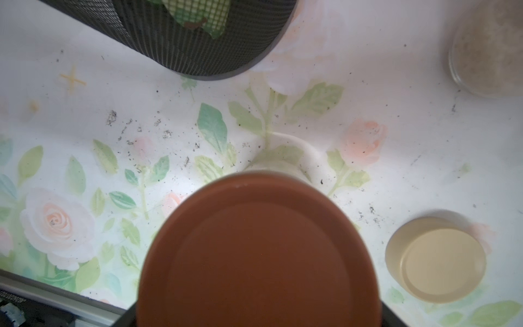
[request] Please find the distance between the beige-lidded jar at column 434, row 257 and the gripper's fingertips.
[reply] ~8.1 in
